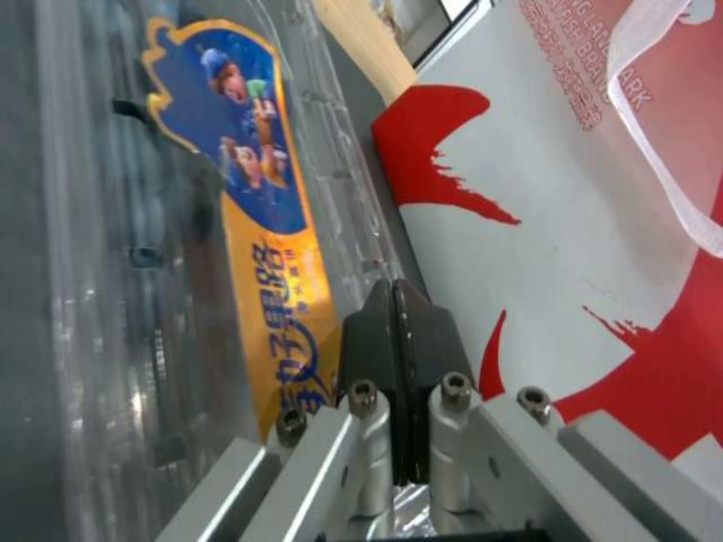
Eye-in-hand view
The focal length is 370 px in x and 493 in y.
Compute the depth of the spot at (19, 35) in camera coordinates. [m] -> The spot at (19, 35) sits about 0.112 metres away.
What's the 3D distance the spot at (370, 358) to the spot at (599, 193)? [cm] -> Around 19.1 centimetres.
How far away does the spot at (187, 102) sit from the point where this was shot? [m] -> About 0.133 metres from the camera.
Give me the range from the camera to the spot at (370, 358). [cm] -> 10.8 centimetres.
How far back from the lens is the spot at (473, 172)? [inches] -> Approximately 10.7 inches.
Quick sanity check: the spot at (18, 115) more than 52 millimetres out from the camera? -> Yes
